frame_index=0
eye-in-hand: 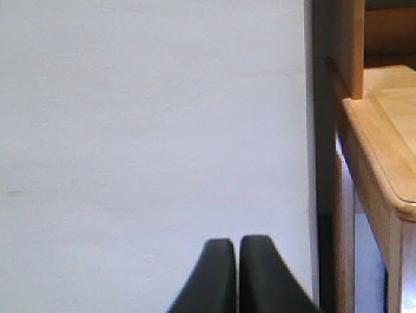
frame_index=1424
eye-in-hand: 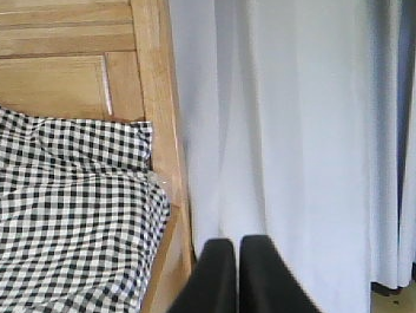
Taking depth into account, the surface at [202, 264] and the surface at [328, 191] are 120 cm apart.
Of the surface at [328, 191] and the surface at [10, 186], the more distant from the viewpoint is the surface at [328, 191].
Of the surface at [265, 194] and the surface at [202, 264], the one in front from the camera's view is the surface at [202, 264].
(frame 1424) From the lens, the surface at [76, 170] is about 110 cm away.
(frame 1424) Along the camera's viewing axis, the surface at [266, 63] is 117 cm out.
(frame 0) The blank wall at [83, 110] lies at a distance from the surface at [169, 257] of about 28 cm.
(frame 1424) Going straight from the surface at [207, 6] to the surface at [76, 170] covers 43 cm.
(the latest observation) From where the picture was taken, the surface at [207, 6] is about 121 cm away.
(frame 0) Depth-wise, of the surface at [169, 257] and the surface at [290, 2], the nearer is the surface at [290, 2].
